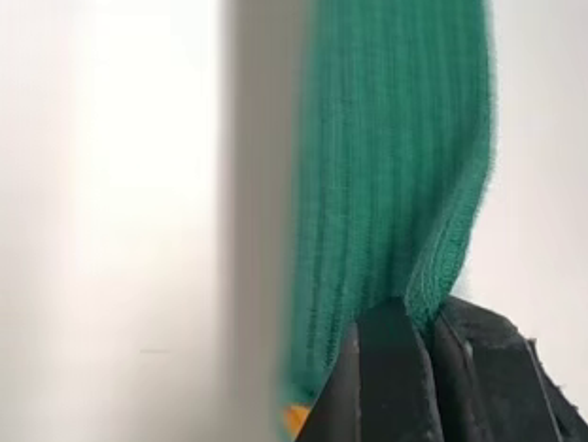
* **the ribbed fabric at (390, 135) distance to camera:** 11.0 cm
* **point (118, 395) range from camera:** 11.8 cm
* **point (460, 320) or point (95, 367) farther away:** Point (95, 367)
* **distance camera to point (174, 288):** 12.7 cm
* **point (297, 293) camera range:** 11.8 cm
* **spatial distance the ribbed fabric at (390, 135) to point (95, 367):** 5.8 cm
